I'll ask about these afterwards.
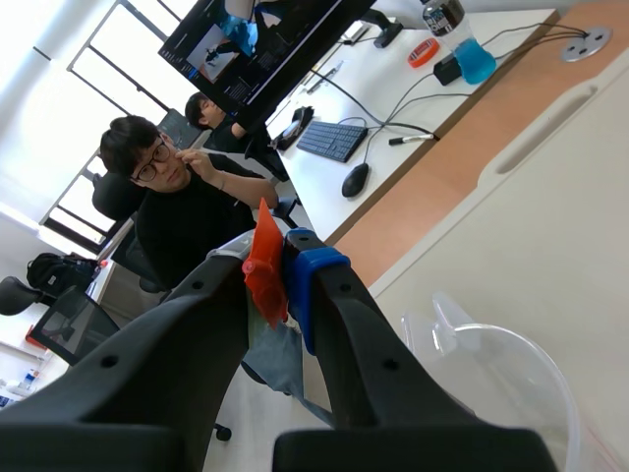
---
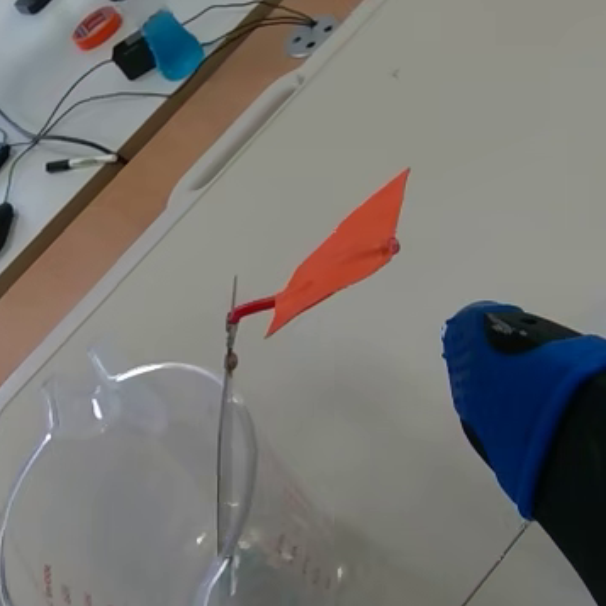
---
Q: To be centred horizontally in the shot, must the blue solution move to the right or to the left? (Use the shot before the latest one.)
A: Left.
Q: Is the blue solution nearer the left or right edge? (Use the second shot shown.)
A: Left.
